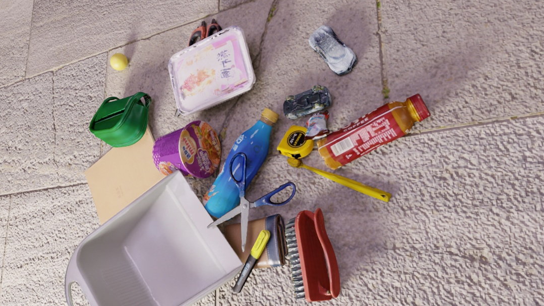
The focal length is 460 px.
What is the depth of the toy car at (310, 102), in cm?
81.8
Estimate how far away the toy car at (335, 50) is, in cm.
81.6
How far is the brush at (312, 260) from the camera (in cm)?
74.0
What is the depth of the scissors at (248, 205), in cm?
79.6
